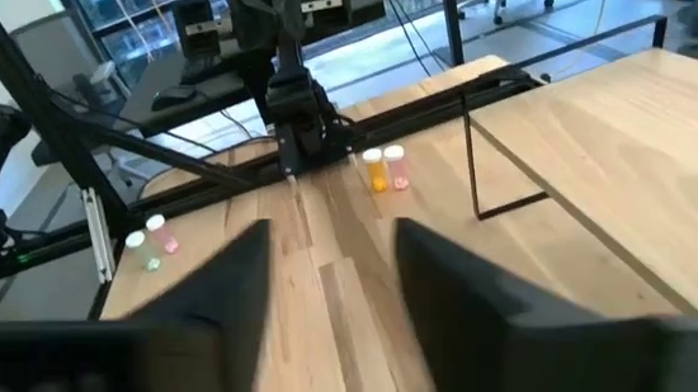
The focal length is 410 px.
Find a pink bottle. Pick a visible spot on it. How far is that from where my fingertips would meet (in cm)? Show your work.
Where the fingertips would meet: at (340, 233), depth ≈ 10.9 cm
Pink bottle: at (160, 234), depth ≈ 61.6 cm
Ahead = object depth - fingertip depth = 61.6 - 10.9 = 50.7 cm
Right of the fingertips ≈ -21.9 cm
Down from the fingertips ≈ 8.7 cm
Distance = √(ahead² + right² + down²) = √(50.7² + (-21.9)² + 8.7²) = 55.9 cm
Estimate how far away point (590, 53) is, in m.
2.258
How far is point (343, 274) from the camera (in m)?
0.491
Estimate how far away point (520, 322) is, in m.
0.057
